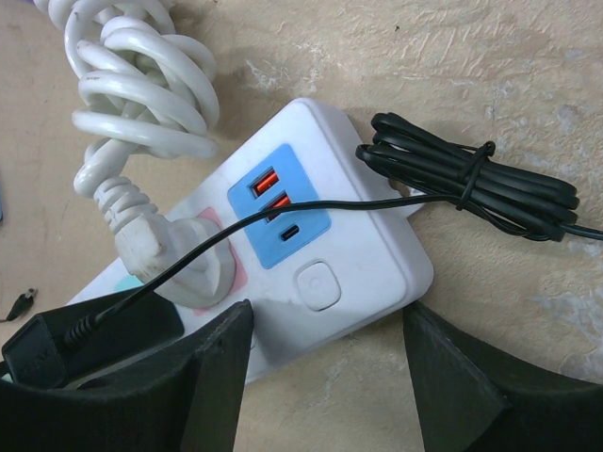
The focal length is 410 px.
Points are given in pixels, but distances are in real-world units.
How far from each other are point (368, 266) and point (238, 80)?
0.112 metres

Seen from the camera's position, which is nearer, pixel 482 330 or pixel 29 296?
pixel 482 330

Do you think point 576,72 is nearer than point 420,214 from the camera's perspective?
Yes

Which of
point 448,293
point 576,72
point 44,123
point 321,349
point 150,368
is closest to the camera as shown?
point 150,368

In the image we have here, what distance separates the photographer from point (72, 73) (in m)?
0.256

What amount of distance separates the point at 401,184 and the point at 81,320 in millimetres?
120

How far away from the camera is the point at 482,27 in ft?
0.435

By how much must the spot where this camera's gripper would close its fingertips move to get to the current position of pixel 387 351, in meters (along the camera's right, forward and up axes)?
(0.024, 0.010, -0.021)

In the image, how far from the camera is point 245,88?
18.7cm

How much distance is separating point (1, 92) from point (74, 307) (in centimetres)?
23.5

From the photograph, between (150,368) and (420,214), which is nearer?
(150,368)

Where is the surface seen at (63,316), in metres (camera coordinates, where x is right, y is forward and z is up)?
(-0.080, 0.144, -0.031)

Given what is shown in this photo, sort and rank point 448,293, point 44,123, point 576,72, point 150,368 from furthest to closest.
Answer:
point 44,123
point 448,293
point 576,72
point 150,368

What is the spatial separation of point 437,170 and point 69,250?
241 millimetres

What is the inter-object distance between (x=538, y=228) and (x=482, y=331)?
1.76 inches

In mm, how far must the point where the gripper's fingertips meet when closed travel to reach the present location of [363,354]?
32

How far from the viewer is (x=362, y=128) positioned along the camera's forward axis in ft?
0.517

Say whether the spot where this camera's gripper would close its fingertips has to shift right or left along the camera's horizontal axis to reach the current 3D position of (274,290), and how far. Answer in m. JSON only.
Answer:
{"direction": "left", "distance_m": 0.019}

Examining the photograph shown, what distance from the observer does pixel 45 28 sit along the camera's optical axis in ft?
0.877

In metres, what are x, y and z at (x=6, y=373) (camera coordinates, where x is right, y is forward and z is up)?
(-0.113, 0.164, -0.057)

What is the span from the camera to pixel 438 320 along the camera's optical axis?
0.372 ft

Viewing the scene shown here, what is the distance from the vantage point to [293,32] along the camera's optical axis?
17.2 centimetres

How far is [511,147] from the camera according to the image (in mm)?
130

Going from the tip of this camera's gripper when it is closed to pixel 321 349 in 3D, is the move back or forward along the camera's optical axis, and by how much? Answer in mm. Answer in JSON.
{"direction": "forward", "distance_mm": 26}

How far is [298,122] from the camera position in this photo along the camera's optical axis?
0.135 m

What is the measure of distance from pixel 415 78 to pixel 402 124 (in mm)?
30

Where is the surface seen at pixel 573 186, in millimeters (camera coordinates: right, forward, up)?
(77, 109, 11)
